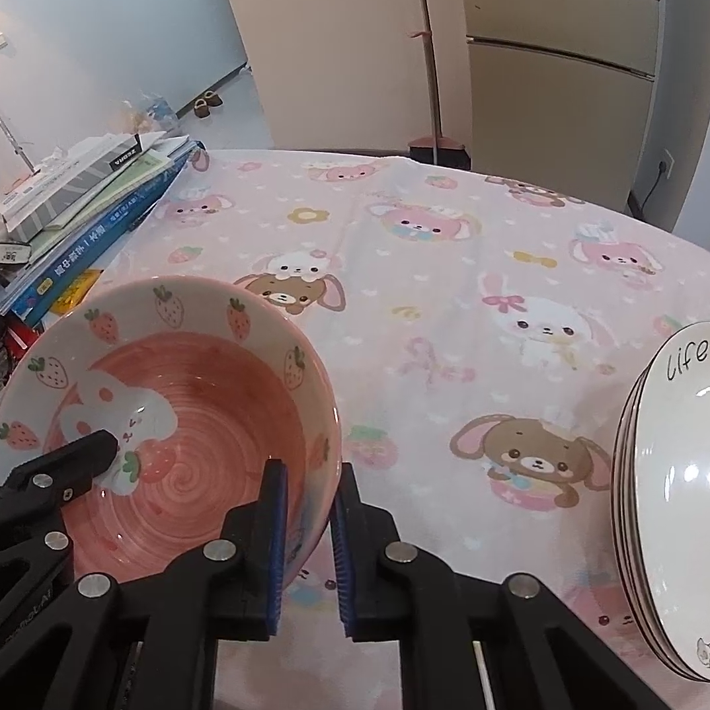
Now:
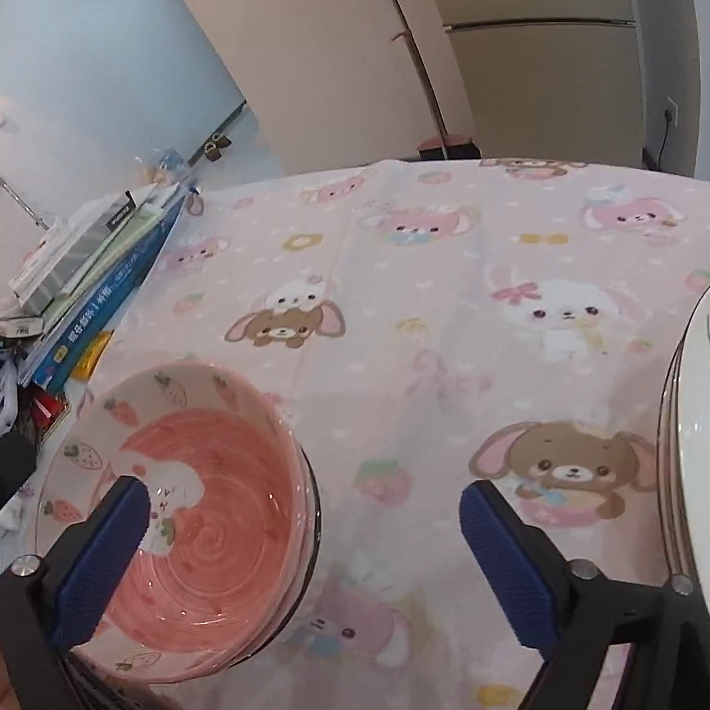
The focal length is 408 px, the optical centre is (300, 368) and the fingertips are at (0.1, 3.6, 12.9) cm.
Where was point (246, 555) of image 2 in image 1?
[224, 498]
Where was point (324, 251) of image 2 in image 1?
[329, 229]
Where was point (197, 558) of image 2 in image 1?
[166, 499]
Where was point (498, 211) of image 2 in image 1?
[497, 226]
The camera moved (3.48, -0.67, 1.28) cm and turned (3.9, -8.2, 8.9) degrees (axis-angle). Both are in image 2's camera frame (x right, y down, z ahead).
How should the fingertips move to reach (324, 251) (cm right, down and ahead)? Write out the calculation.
Same point in image 1: (329, 229)
Lens distortion: small
With the camera's turn undone = (329, 229) rotated by (-3.9, 8.2, -8.9) degrees = (367, 250)
Shift in x = 367 - 324 = 43 px
Pixels from centre = 367 - 300 = 67 px
Depth = (focal length · move right - pixels from centre · move ahead) / shift = (408 · 3.48 - 67 · 1.28) / 43 = (1419.84 - 85.76) / 43 = 1334.08 / 43 = 31.0 cm
Right of the camera ≈ 1.8 cm
Down from the camera ≈ -9.1 cm
Offset = (right, down, depth) - fingertips = (1.8, -9.1, 31.0) - (0.1, 3.6, 12.9) = (1.7, -12.7, 18.1) cm
Between the fingers? no
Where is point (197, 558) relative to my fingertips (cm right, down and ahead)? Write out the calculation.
Same point in image 1: (166, 499)
Lens distortion: too large to triangulate
Depth ≈ 16.3 cm
Right of the camera ≈ -4.6 cm
Down from the camera ≈ 8.5 cm
Offset = (right, down, depth) - fingertips = (-4.6, 8.5, 16.3) - (0.1, 3.6, 12.9) = (-4.7, 4.9, 3.4) cm
Between the fingers? no
